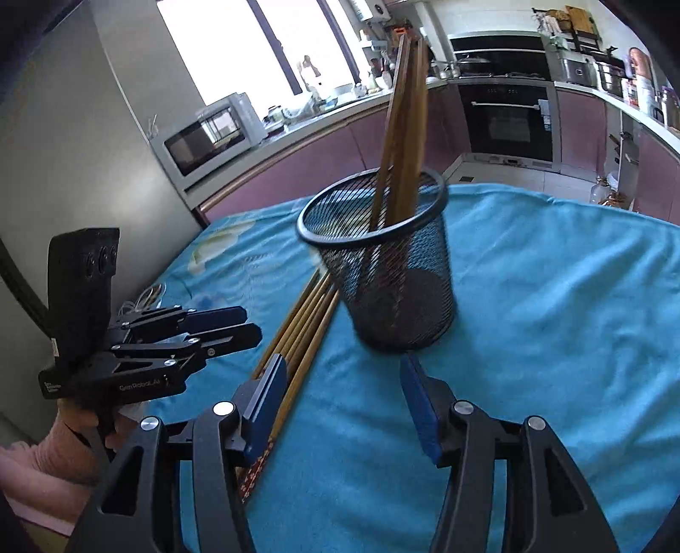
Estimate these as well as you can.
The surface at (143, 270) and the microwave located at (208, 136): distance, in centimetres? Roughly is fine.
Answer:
58 centimetres
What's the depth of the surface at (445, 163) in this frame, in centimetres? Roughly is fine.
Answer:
175 centimetres
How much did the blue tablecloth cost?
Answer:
Can't tell from the photo.
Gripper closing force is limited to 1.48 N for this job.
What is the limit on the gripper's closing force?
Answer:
1.48 N
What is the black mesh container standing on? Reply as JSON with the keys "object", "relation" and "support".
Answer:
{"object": "black mesh container", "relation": "on", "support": "table covered with a blue cloth"}
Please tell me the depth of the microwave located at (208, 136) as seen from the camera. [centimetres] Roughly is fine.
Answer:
73 centimetres
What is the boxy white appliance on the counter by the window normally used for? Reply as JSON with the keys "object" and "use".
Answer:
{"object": "microwave", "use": "heating food"}
